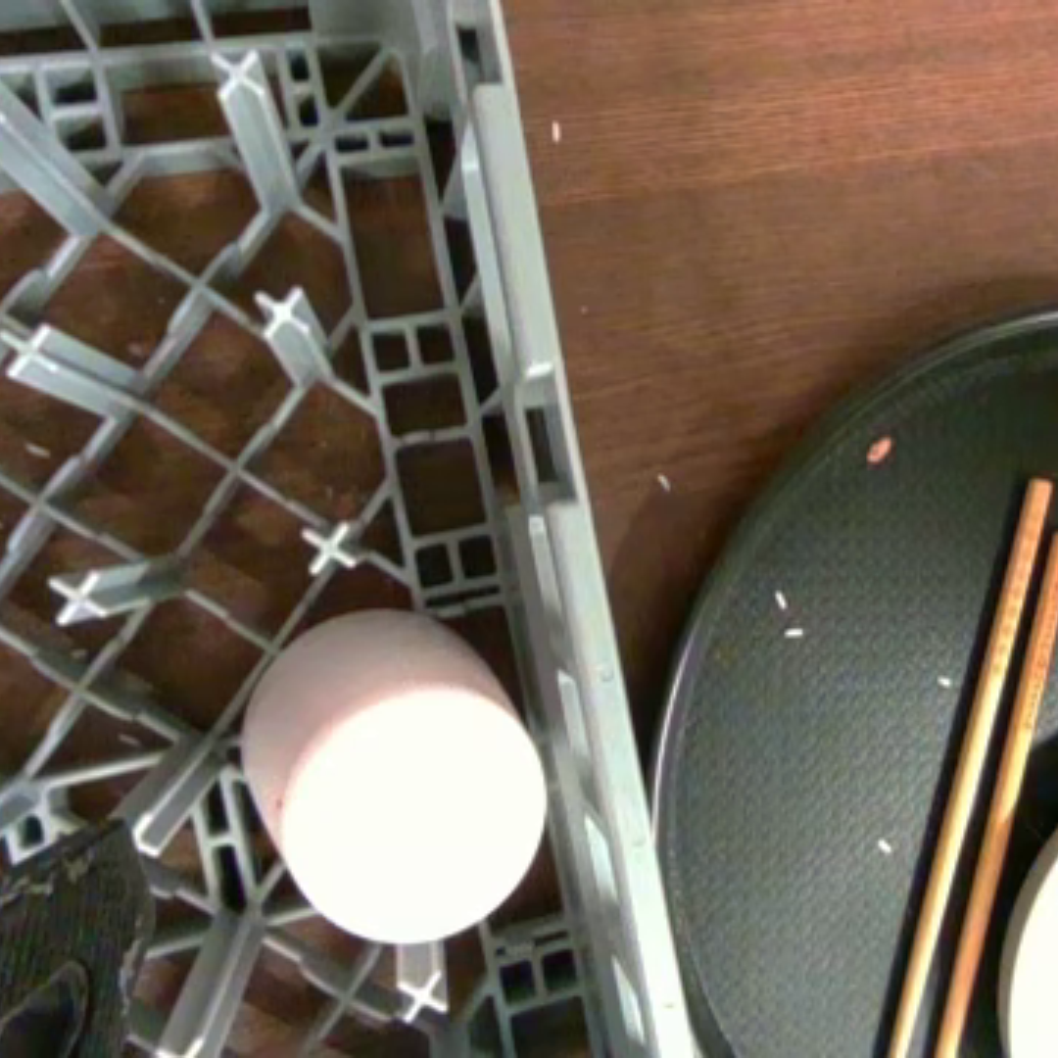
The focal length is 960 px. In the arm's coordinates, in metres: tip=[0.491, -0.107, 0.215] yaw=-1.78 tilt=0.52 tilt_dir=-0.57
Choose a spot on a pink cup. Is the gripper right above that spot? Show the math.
Pink cup: at (395, 771)
Going straight down, the gripper lands at: (497, 690)
Error right in the picture ~ -0.022 m
Error up in the picture ~ -0.016 m
Picture right, in the arm's axes = (cos(yaw), sin(yaw)) = (cos(-1.78), sin(-1.78)) = (-0.208, -0.978)
Picture up, in the arm's axes = (-sin(yaw), cos(yaw)) = (0.978, -0.208)
Move = error right * picture right + error up * picture up = -0.022 * (-0.208, -0.978) + (-0.016) * (0.978, -0.208) = (-0.011, 0.025) m
Target = tip + move = (0.491, -0.107) + (-0.011, 0.025) = (0.480, -0.082) m
Distance to move = sqrt((-0.011)**2 + 0.025**2) = 0.027 m
Lined up (within 0.02 m)? 0.027 >= 0.02, so no
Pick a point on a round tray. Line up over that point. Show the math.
Round tray: at (850, 677)
Going straight down, the gripper lands at: (497, 690)
Error right in the picture ~ 0.131 m
Error up in the picture ~ -0.010 m
Picture right, in the arm's axes = (cos(yaw), sin(yaw)) = (cos(-1.78), sin(-1.78)) = (-0.208, -0.978)
Picture up, in the arm's axes = (-sin(yaw), cos(yaw)) = (0.978, -0.208)
Move = error right * picture right + error up * picture up = 0.131 * (-0.208, -0.978) + (-0.010) * (0.978, -0.208) = (-0.037, -0.126) m
Target = tip + move = (0.491, -0.107) + (-0.037, -0.126) = (0.454, -0.233) m
Distance to move = sqrt((-0.037)**2 + (-0.126)**2) = 0.131 m
Lined up before the move (within 0.02 m)? 0.131 >= 0.02, so no
